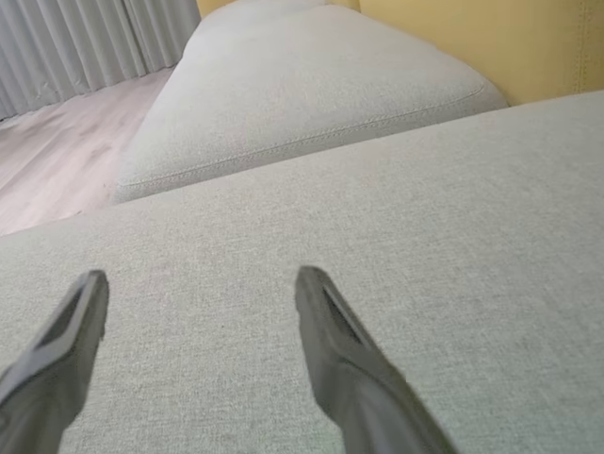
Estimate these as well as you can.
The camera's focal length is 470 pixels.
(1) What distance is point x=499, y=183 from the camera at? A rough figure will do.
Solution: approximately 13 inches
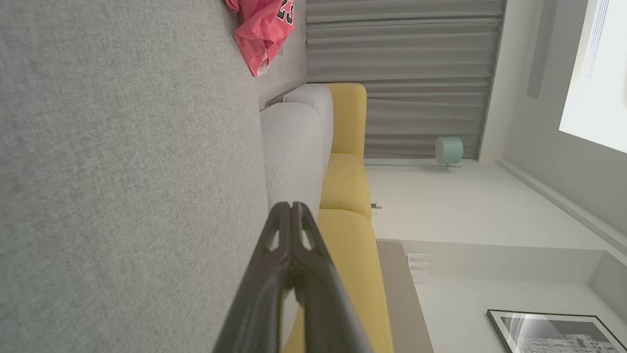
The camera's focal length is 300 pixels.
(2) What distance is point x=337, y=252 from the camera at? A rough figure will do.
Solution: approximately 54 inches
